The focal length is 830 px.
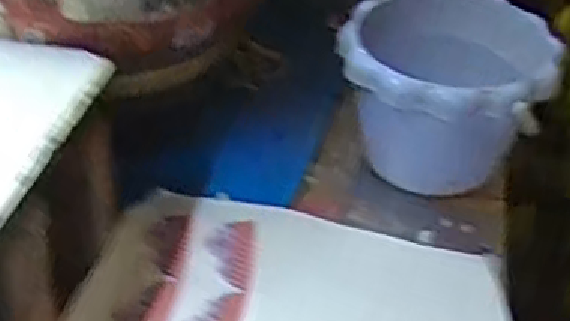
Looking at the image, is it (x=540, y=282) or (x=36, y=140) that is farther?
(x=540, y=282)

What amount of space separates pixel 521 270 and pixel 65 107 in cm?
77.2

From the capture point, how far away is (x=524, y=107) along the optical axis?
1.808ft

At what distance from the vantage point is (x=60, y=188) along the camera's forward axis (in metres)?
0.474

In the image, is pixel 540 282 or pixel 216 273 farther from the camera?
pixel 540 282

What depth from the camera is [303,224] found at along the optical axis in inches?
23.56

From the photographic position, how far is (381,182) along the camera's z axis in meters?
0.651

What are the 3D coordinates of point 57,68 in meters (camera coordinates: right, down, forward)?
(-0.136, -0.055, 0.499)

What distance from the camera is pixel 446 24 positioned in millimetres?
662

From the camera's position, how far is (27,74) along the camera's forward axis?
1.636ft

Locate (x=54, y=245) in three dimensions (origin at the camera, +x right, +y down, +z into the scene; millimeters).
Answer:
(-133, 49, 479)

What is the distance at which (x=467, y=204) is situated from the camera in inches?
24.94

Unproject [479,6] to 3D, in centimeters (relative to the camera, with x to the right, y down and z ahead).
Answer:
(14.6, -11.5, 63.2)

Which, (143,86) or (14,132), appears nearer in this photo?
(14,132)

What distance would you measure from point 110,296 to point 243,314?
3.38 inches

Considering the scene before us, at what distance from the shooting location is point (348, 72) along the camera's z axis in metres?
0.586

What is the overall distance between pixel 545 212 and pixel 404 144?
16.83 inches

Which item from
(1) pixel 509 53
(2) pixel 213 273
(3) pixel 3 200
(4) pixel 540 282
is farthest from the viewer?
(4) pixel 540 282

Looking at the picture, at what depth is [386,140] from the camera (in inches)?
23.92

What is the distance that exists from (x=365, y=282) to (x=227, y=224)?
0.350 feet

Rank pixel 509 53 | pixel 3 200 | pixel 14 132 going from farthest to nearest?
pixel 509 53 > pixel 14 132 > pixel 3 200

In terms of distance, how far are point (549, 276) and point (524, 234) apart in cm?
8.8
